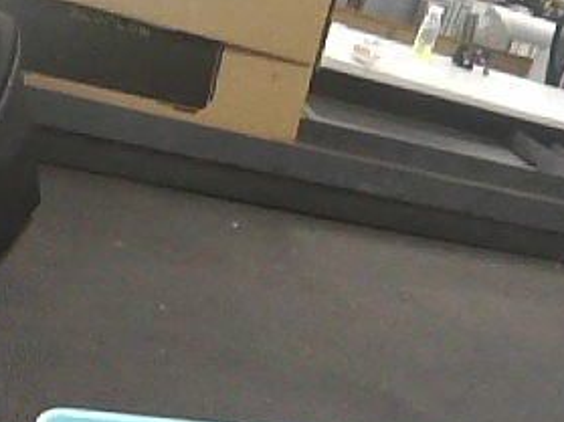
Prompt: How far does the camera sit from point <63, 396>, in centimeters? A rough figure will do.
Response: 67 cm

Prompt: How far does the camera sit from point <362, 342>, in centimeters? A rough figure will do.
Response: 91 cm

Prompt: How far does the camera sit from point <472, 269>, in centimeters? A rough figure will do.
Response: 121 cm

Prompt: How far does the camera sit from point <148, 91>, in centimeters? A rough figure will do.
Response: 112 cm

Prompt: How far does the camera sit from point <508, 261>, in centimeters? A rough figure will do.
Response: 128 cm

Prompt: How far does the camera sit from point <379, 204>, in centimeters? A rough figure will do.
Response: 123 cm

